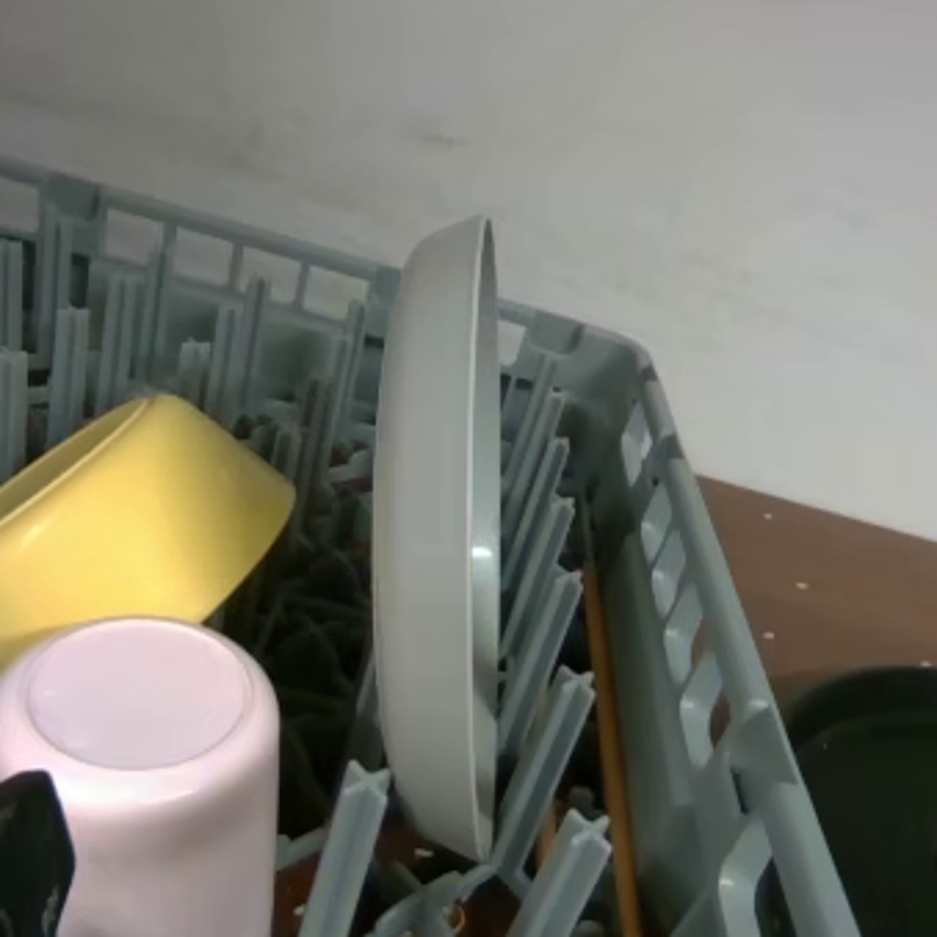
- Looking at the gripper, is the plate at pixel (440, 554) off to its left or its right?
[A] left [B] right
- A
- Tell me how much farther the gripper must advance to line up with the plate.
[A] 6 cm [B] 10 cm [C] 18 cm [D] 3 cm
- B
